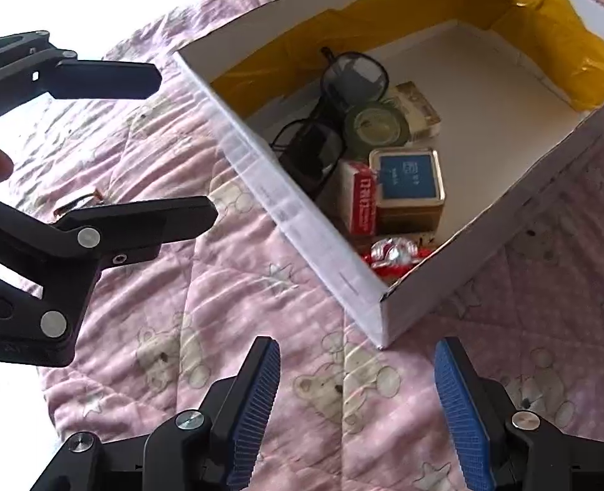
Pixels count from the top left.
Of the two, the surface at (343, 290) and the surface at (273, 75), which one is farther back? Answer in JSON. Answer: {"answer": "surface at (273, 75)"}
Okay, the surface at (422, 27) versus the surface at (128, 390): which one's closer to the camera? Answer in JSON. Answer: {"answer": "surface at (128, 390)"}
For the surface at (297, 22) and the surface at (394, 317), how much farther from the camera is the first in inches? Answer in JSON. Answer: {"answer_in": 3.9}
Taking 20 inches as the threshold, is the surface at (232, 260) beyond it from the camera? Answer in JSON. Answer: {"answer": false}
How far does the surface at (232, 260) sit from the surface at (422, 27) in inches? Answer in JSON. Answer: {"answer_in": 12.1}
